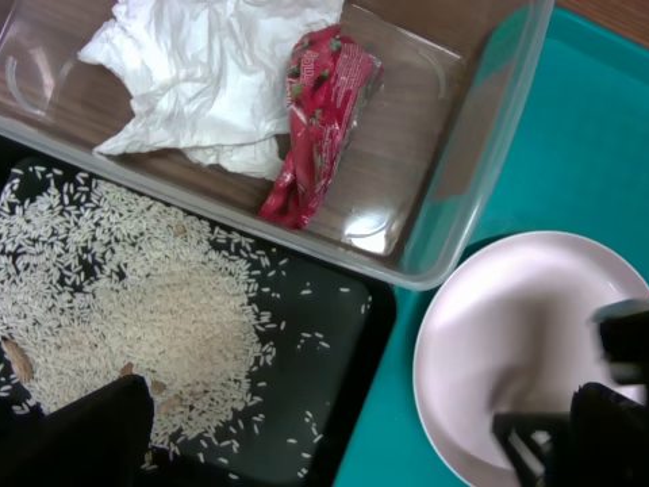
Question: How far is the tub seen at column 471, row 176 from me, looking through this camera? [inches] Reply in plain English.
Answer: I'd say 8.6 inches.

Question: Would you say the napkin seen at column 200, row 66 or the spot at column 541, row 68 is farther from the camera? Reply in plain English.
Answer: The spot at column 541, row 68 lies farther out.

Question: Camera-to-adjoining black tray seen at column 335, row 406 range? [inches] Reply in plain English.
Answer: Depth: 11.9 inches.

